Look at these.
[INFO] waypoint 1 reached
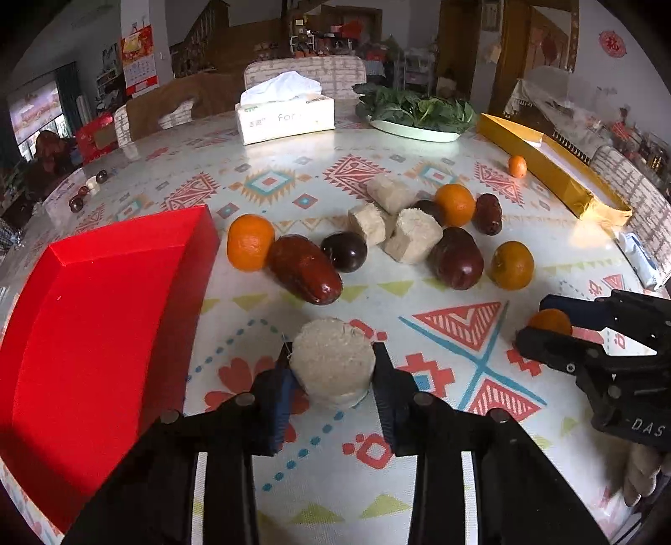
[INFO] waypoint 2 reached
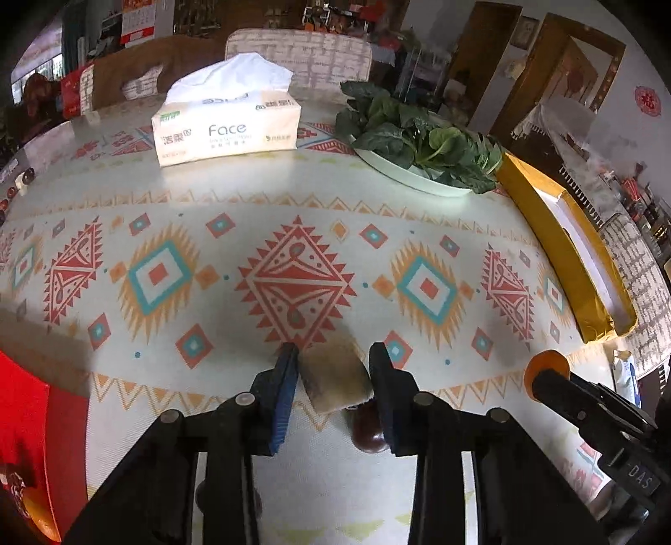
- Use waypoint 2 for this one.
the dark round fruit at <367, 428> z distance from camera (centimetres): 10
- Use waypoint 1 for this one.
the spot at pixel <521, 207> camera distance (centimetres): 23
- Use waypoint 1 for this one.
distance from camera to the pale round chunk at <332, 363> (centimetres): 10
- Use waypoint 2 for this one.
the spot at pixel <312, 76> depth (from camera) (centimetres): 54
